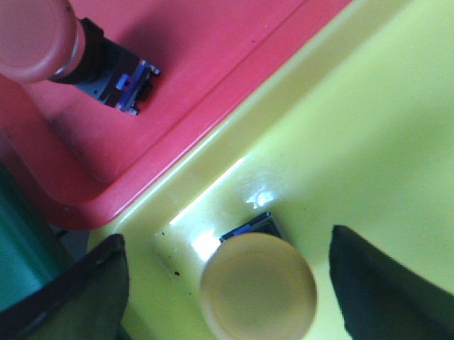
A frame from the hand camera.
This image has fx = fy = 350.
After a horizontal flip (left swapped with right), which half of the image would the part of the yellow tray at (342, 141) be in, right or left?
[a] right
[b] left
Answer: [b] left
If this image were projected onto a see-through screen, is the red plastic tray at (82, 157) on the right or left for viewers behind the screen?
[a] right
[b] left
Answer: [a] right
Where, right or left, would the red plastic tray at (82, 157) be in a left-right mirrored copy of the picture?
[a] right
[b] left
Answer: [a] right
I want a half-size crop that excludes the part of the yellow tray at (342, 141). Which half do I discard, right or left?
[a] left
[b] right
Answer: [b] right
